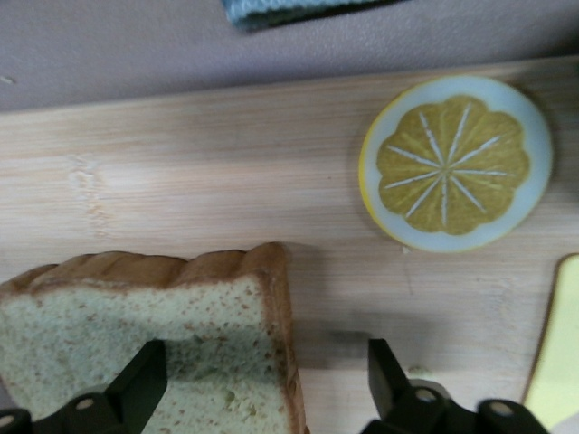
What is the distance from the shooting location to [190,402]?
0.509 feet

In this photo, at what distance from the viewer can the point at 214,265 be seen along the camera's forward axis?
13.5 cm

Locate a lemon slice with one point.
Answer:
[455,161]

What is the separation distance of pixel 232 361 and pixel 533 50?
0.152m

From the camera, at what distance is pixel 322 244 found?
0.133m

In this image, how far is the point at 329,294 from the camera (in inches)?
5.57

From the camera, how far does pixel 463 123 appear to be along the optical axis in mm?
106

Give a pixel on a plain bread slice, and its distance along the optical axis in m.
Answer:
(180, 362), 0.145 m

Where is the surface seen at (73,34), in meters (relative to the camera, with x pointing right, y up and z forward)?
(-0.079, 0.066, 0.125)

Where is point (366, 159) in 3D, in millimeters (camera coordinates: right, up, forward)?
(25, 19, 115)

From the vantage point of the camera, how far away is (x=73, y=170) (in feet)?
0.446

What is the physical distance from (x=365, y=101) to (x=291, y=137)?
2.7 cm

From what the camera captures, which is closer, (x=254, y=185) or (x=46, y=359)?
(x=254, y=185)

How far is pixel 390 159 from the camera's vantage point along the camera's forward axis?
11.3cm

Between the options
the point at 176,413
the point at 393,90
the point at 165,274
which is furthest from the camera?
the point at 176,413

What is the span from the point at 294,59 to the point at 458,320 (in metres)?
0.116

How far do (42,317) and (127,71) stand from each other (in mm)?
108

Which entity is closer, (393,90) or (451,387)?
(393,90)

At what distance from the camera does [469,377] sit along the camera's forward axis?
0.484 ft
